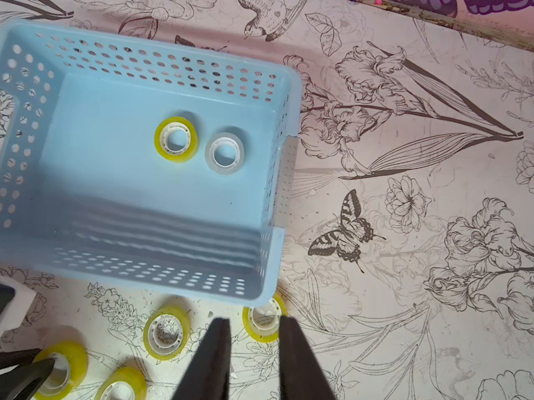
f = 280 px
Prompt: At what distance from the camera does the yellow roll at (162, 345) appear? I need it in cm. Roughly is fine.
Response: 29 cm

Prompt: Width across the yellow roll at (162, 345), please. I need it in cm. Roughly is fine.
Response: 5 cm

